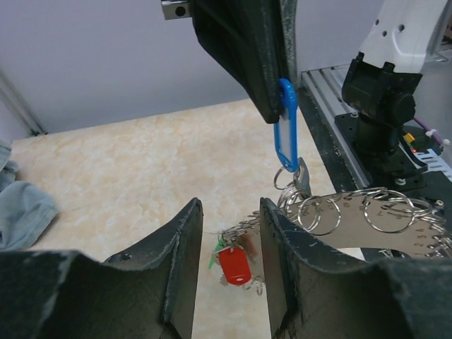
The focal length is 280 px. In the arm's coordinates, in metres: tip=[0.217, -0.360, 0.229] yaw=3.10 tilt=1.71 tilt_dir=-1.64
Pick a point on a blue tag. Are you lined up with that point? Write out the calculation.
Blue tag: pixel (286, 126)
Going straight down, the gripper lands at: (276, 336)
Gap right in the image ≈ 0.035 m
Gap up in the image ≈ 0.009 m
Image right, in the arm's axes = (cos(yaw), sin(yaw)) = (cos(3.10), sin(3.10)) = (-0.999, 0.042)
Image up, in the arm's axes = (-sin(yaw), cos(yaw)) = (-0.042, -0.999)
Move = gap right * image right + gap up * image up = 0.035 * (-0.999, 0.042) + 0.009 * (-0.042, -0.999) = (-0.035, -0.008) m
Target = tip + move = (0.217, -0.360) + (-0.035, -0.008) = (0.182, -0.368) m
Distance to move = sqrt((-0.035)^2 + (-0.008)^2) = 0.036 m
Lined up (within 0.02 m)? 0.036 >= 0.02, so no
